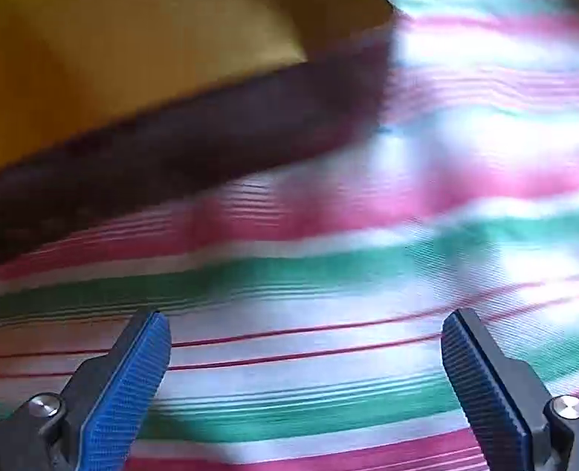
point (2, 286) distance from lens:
15.5 cm
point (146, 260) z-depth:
15.0 cm
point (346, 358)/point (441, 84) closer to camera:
point (346, 358)
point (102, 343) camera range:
14.1 cm
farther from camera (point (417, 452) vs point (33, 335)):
point (33, 335)
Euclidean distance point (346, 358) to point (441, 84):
11.7 cm
